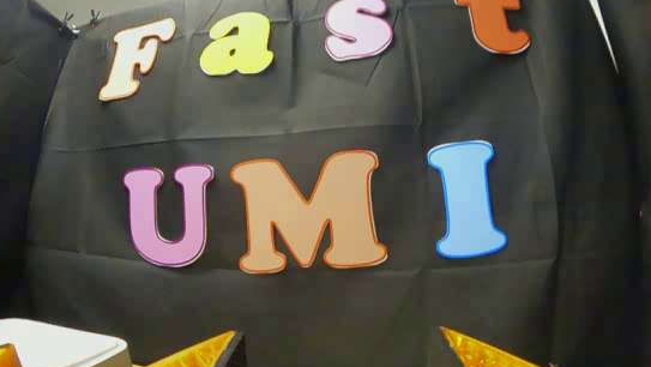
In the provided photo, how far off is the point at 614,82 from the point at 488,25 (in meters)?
0.416

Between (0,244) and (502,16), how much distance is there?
1777mm

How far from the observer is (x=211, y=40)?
1.136 meters

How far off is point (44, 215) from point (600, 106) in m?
1.714

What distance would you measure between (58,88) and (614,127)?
1871mm

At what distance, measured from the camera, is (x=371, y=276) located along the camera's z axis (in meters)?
0.834

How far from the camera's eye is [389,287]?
821 mm

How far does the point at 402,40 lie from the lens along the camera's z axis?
1.011 metres

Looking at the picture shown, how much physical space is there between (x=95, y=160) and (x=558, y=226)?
1299 millimetres

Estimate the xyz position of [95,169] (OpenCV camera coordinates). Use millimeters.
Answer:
(-708, -53, 1066)

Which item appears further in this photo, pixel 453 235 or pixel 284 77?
pixel 284 77

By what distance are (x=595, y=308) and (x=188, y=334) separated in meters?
0.985

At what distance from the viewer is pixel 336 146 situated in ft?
3.073

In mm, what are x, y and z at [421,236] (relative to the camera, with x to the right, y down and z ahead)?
(211, 131, 840)

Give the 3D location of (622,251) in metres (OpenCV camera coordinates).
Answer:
(0.720, 0.181, 0.741)

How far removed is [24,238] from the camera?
1.048 metres

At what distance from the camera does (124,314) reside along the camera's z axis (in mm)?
908

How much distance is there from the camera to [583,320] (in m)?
0.715

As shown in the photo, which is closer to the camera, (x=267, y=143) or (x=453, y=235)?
(x=453, y=235)

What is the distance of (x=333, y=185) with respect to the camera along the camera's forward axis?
35.70 inches
